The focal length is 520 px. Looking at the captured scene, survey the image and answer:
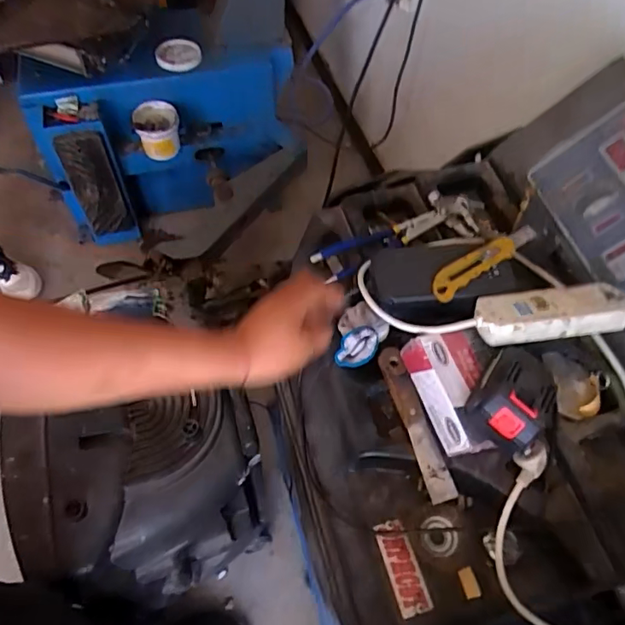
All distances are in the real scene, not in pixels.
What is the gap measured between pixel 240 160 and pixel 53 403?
1.273 meters

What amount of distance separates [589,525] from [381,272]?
0.366m

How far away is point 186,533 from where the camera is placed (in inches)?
32.62

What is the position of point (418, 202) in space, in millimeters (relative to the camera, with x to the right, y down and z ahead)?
(165, -171, 813)

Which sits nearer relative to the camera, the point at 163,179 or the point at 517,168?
the point at 517,168

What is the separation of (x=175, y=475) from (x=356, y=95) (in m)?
1.308

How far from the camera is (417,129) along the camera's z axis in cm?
162.2

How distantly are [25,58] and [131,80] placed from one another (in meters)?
0.277

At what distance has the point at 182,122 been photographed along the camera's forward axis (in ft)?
5.004

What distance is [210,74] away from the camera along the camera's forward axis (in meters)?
1.571

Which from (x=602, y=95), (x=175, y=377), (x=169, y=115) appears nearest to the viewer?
(x=175, y=377)

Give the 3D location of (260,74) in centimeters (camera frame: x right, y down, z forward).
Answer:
(-15.8, -72.7, 159.5)

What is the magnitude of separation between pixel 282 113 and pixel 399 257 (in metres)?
1.187

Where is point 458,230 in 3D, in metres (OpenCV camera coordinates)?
(0.210, -0.118, 0.754)

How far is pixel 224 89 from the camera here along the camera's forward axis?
161.5cm

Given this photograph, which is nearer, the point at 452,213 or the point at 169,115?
the point at 452,213

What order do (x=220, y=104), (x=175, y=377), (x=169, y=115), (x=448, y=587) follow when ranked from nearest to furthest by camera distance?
(x=175, y=377) < (x=448, y=587) < (x=169, y=115) < (x=220, y=104)

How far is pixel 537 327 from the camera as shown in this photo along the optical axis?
1.964 ft

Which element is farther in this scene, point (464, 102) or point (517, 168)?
point (464, 102)

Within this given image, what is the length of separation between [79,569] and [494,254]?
0.666 meters

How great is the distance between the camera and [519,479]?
0.585 metres

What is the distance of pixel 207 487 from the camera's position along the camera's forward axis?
2.590 ft

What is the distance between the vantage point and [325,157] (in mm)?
1842
